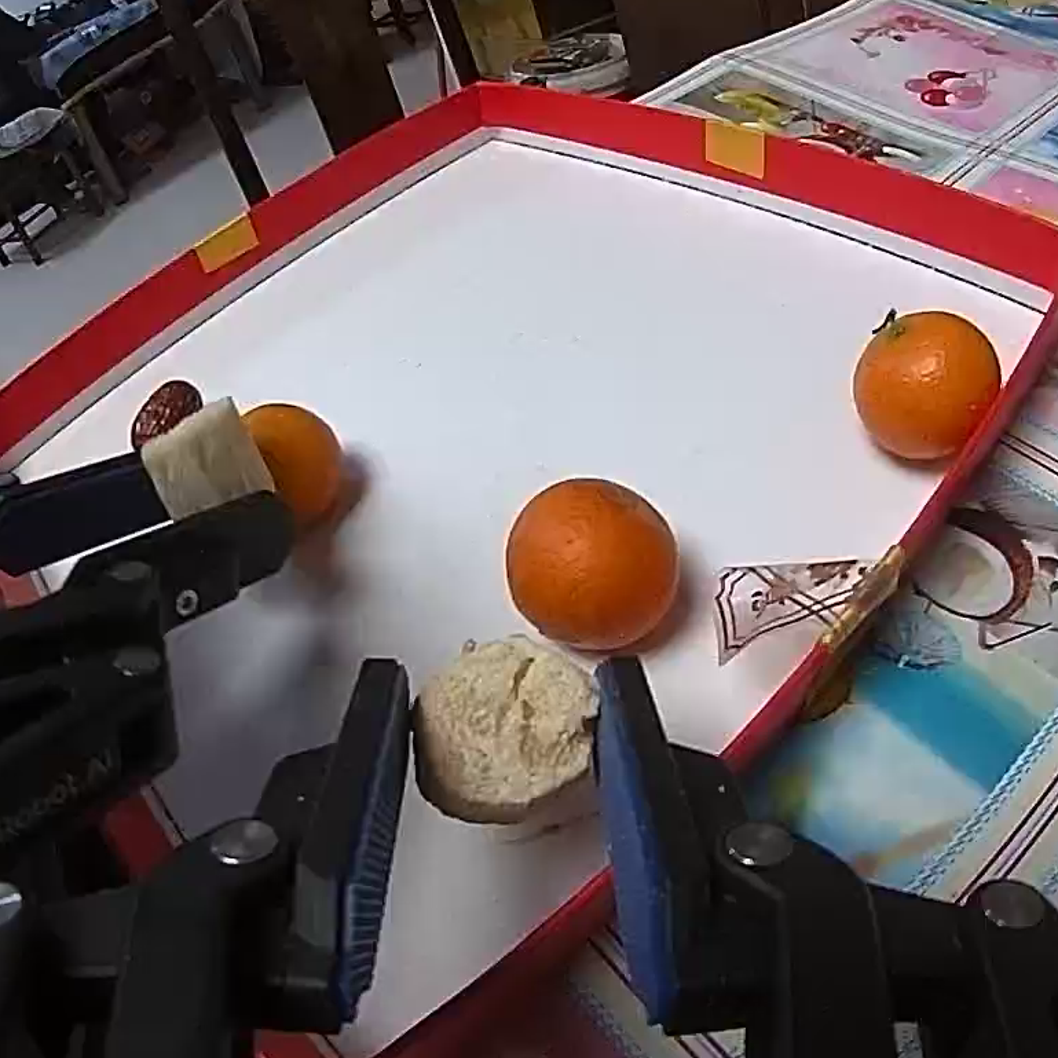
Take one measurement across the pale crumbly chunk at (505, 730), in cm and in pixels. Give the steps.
Actual size ≈ 2.7 cm
Opposite edges: (502, 826), (509, 636)
Size in the image = √((509 − 502)² + (826 − 636)²) = 190 px
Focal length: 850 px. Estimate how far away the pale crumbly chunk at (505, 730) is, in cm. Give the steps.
Distance from the camera = focal length × actual size ÷ size in the image = 850 × 2.7 ÷ 190 = 12.1 cm
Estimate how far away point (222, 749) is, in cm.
17.5
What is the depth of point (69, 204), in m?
3.230
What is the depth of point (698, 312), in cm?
23.7
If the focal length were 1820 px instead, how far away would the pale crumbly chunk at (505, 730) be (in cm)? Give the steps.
Distance from the camera = focal length × actual size ÷ size in the image = 1820 × 2.7 ÷ 190 = 25.9 cm
